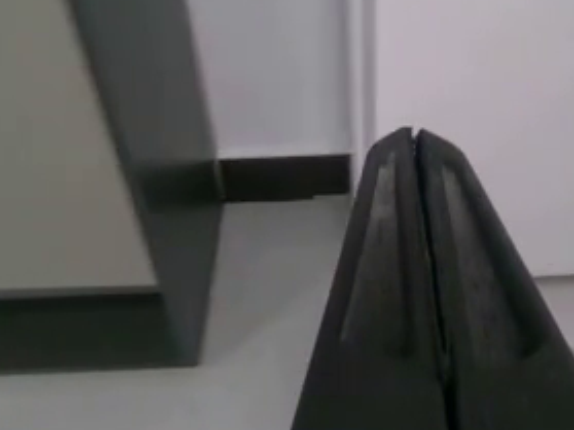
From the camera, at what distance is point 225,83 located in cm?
84.1

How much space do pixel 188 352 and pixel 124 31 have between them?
355 millimetres

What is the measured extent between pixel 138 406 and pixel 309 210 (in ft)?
1.134

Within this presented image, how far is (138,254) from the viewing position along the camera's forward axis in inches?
25.38

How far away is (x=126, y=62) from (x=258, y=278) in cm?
37.9

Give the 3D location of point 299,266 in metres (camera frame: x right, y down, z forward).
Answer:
(0.019, 0.066, 0.878)

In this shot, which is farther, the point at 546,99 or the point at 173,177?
the point at 173,177

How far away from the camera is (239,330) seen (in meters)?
0.814

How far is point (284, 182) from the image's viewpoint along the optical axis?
0.948 m

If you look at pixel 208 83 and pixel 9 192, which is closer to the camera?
pixel 9 192

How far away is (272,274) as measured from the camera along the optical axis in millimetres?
870

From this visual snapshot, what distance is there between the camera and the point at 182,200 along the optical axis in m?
0.739

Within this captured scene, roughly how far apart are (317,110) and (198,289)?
270 mm

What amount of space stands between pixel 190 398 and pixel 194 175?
24.8cm

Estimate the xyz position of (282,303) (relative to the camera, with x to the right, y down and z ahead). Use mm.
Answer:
(-2, 108, 836)

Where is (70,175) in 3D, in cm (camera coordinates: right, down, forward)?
(-17.7, -3.3, 58.0)

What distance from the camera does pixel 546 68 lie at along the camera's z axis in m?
0.492

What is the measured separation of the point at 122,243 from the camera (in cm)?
63.6

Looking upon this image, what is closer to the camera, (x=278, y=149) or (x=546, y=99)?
(x=546, y=99)

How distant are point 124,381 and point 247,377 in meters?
0.137

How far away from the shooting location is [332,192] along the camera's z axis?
0.960m
